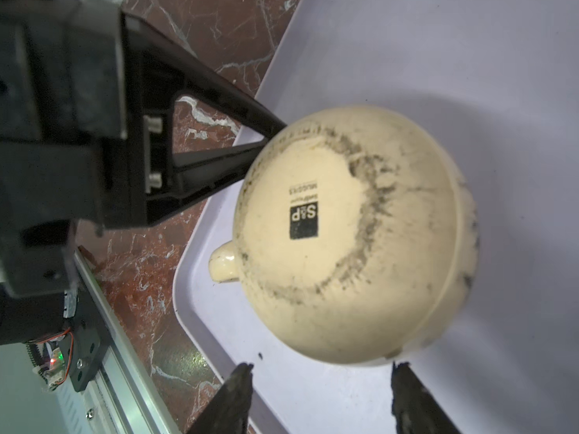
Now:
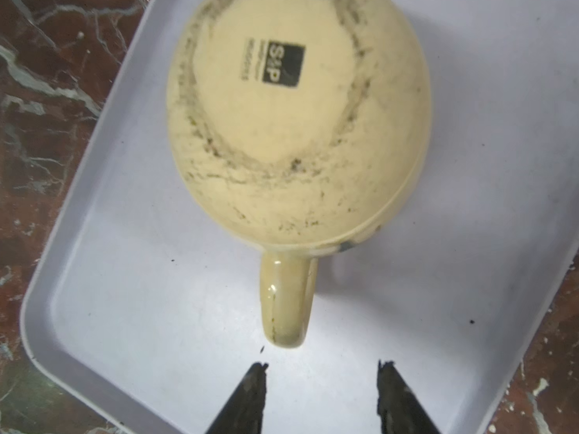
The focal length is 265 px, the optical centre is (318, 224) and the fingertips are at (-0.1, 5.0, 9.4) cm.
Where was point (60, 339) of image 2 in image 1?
[193, 302]
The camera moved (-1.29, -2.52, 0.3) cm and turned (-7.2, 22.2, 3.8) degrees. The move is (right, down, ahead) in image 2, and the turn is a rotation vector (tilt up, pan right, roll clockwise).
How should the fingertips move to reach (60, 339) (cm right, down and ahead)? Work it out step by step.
Match in image 1: (193, 302)
Lens distortion: small
Corrected for the turn = (193, 302) rotated by (7.2, -22.2, -3.8) degrees = (45, 300)
Shift in y = 300 − 339 = -39 px
Pixels from centre = 300 − 224 = 76 px
Depth = (focal length × move down − pixels from centre × move ahead) / shift = (265 × (-2.52) − 76 × 0.3) / (-39) = (-667.8 − 22.8) / (-39) = -690.6 / (-39) = 17.7 cm
Right of the camera ≈ -17.3 cm
Down from the camera ≈ 7.2 cm
Offset = (right, down, depth) − fingertips = (-17.3, 7.2, 17.7) − (-0.1, 5.0, 9.4) = (-17.2, 2.2, 8.3) cm
Between the fingers? no
